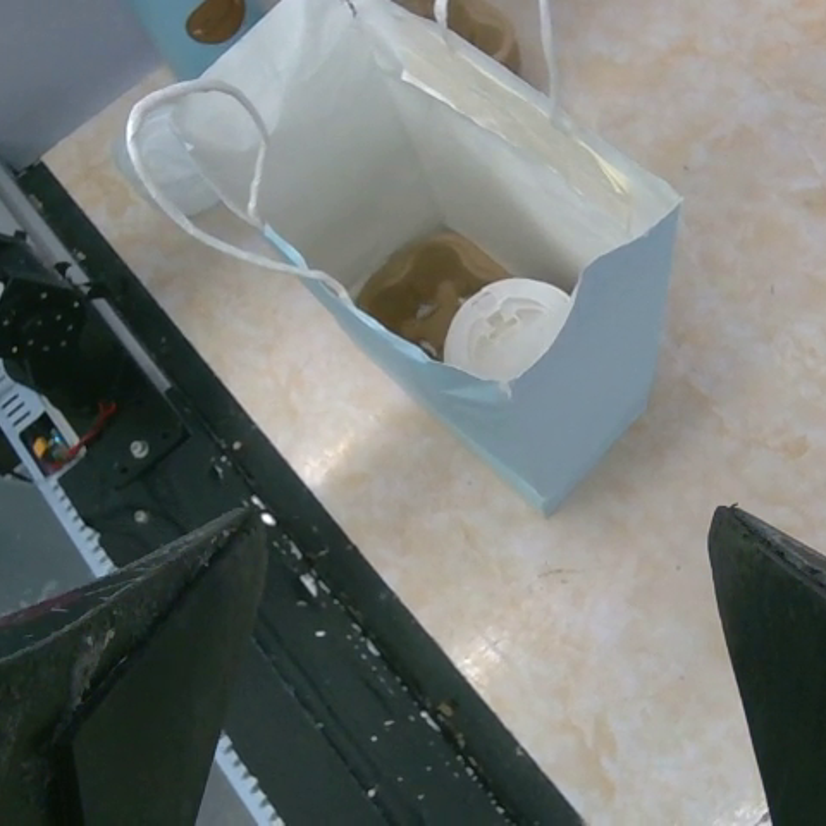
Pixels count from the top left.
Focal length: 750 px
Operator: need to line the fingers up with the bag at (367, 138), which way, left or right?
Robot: Left.
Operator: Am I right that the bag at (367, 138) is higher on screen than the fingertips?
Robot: Yes.
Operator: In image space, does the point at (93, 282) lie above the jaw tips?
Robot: Yes.
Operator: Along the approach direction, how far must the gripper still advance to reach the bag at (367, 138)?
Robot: 334mm.
